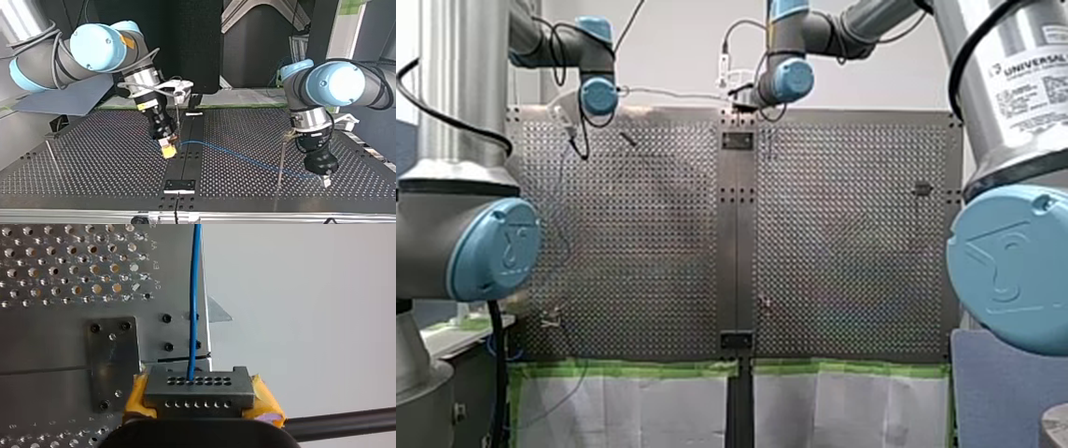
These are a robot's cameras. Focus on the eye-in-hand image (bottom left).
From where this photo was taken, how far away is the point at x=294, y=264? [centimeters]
35.9 centimeters.
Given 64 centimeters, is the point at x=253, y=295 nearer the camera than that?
Yep.
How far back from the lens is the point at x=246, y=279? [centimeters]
35.4 centimeters.
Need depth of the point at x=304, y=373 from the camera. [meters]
0.370 meters.
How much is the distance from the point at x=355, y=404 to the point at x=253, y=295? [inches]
7.5 inches.
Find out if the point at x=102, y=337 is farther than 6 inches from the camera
Yep.
